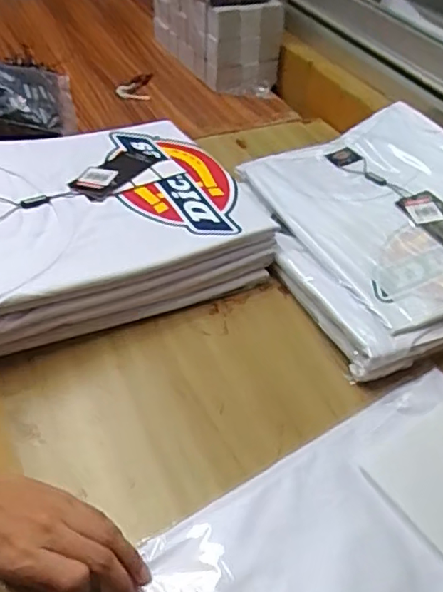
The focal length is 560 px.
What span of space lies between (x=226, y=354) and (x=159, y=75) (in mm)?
682

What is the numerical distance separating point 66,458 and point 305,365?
0.749ft

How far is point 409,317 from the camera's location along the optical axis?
533 mm

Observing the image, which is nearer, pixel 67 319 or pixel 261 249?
pixel 67 319

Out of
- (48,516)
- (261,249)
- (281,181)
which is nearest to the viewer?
(48,516)

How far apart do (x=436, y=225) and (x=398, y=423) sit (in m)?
0.259

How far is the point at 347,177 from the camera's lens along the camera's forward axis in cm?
70.6

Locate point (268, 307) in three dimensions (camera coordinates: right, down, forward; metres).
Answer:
(0.050, 0.012, 0.588)

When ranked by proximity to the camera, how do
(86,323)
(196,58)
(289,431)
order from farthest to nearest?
(196,58), (86,323), (289,431)

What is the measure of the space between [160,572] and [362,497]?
6.36 inches

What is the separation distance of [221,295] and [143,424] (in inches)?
6.77

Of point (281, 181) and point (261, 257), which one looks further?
point (281, 181)

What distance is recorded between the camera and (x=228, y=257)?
569mm

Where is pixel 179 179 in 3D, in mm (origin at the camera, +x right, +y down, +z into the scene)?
(-47, -130, 624)

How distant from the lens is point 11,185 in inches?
22.86

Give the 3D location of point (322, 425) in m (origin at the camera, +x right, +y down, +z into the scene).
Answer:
(0.087, 0.111, 0.476)

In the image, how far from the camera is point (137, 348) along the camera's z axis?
53.1 cm

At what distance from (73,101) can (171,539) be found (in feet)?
2.390

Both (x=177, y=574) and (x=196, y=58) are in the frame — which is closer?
(x=177, y=574)

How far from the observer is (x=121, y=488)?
43.1cm

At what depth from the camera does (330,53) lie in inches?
35.82

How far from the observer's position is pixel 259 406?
0.490 m

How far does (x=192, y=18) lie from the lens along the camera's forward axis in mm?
957
